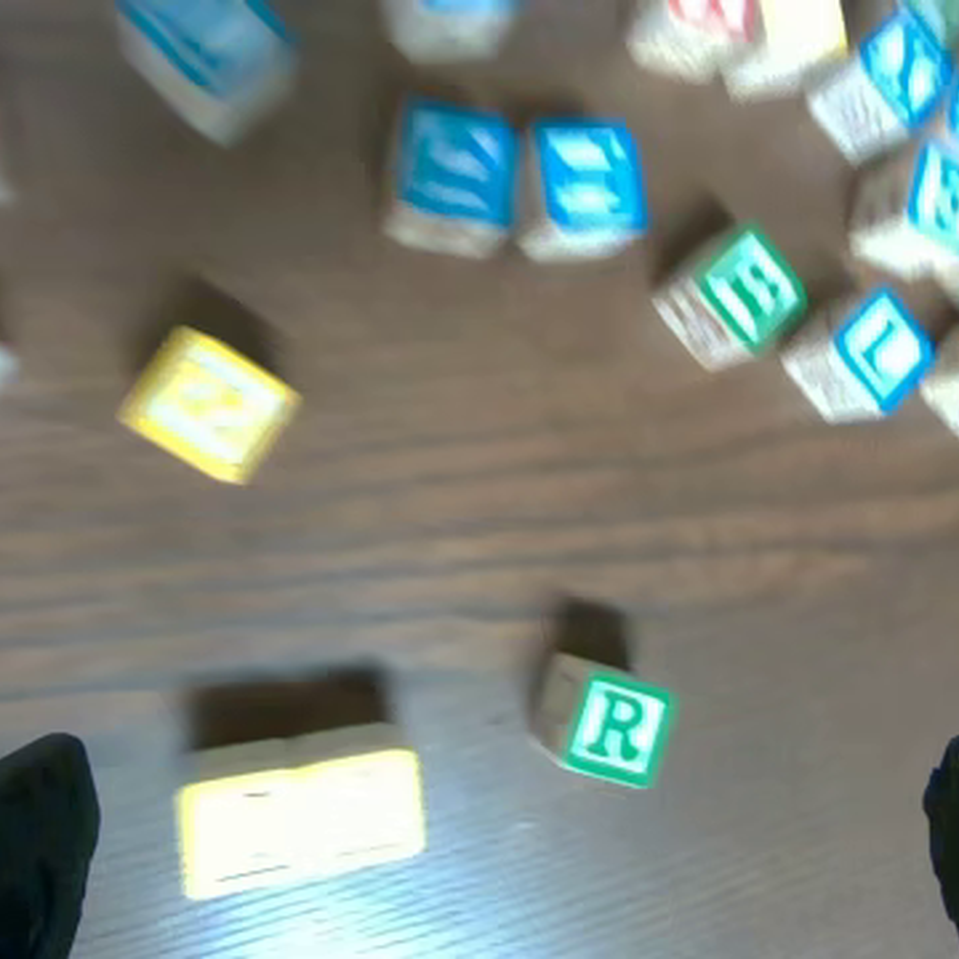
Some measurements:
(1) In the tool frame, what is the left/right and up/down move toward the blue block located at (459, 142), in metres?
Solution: left 0.013m, up 0.050m
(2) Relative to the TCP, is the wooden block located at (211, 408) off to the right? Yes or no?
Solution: no
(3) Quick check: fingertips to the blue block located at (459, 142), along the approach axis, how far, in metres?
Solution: about 0.193m
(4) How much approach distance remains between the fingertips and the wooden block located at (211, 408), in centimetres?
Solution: about 14.0cm
